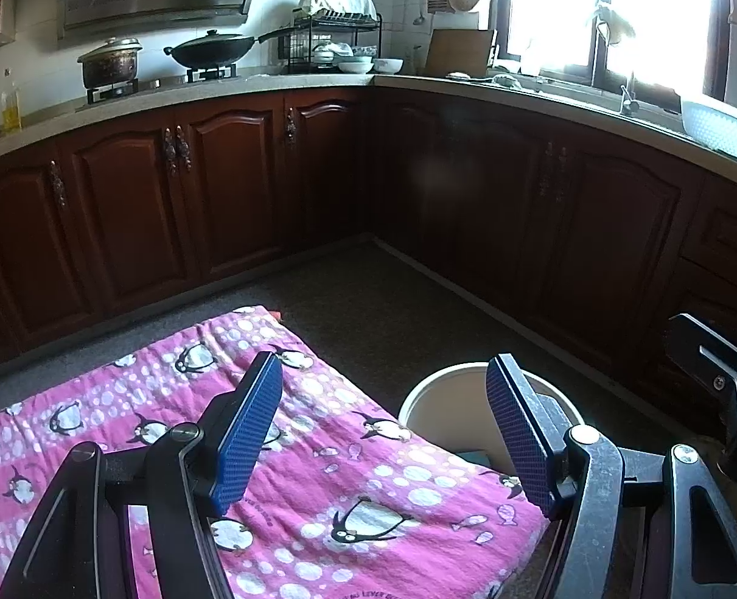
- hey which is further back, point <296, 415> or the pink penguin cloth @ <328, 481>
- point <296, 415>
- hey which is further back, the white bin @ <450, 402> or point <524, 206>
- point <524, 206>
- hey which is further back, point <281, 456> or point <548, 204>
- point <548, 204>
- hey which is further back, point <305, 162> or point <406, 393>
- point <305, 162>
